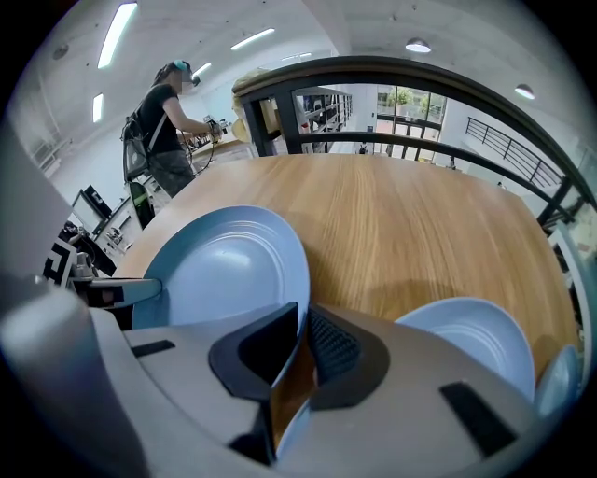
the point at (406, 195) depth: 206 millimetres.
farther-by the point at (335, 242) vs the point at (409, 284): 49 millimetres.
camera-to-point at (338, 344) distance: 67 millimetres.
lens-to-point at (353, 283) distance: 138 millimetres.
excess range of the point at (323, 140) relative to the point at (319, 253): 269 millimetres.
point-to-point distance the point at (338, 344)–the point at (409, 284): 110 millimetres.
